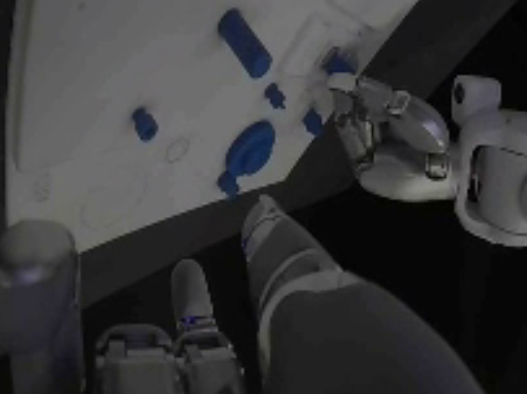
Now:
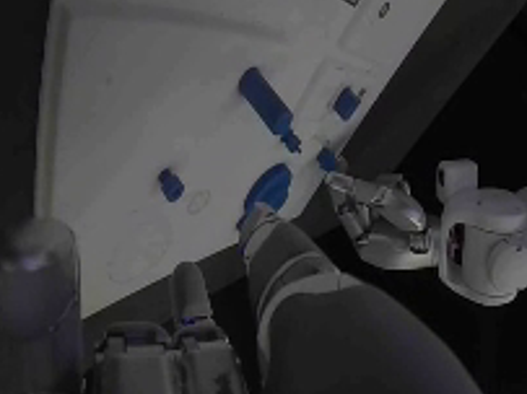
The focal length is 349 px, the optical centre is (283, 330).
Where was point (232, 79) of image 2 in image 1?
[212, 18]
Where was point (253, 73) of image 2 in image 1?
[234, 15]
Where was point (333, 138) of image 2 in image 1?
[320, 100]
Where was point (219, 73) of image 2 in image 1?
[198, 12]
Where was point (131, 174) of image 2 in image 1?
[104, 111]
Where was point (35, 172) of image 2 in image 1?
[6, 103]
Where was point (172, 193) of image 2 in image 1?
[146, 131]
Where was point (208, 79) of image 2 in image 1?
[187, 17]
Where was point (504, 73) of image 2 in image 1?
[502, 61]
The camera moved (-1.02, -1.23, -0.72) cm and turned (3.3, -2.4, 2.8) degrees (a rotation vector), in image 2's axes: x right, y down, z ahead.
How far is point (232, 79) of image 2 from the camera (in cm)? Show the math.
Match in image 1: (212, 18)
Lens distortion: too large to triangulate
Depth by eye ~ 18.7 cm
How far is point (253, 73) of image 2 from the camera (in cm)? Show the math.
Match in image 1: (234, 15)
Lens distortion: too large to triangulate
Depth by eye ~ 18.9 cm
